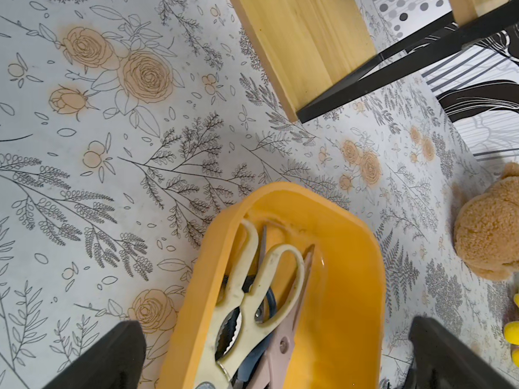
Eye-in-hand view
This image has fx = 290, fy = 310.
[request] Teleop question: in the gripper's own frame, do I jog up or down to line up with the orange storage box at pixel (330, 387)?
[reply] Down
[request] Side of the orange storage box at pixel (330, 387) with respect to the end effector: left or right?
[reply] Right
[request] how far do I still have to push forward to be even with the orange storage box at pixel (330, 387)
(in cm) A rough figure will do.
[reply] About 8 centimetres
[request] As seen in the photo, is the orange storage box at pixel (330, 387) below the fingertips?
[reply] Yes
